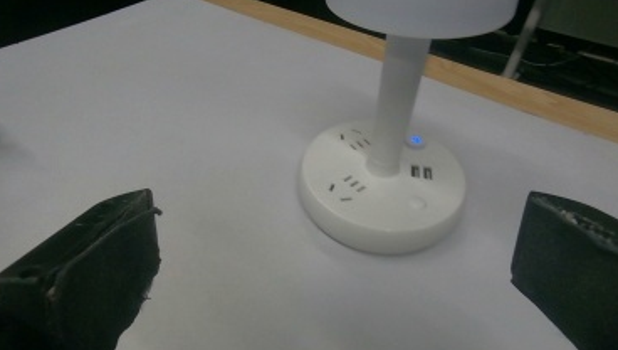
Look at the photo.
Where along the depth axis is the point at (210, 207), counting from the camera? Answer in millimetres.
Roughly 269 mm from the viewpoint.
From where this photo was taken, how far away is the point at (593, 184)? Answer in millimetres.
Maybe 300 mm.
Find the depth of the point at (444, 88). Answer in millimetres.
That's 400 mm.
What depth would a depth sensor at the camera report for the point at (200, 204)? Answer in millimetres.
It's about 271 mm away.
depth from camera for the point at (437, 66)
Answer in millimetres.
Somewhere near 478 mm.
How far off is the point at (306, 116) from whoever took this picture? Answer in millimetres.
That's 354 mm.
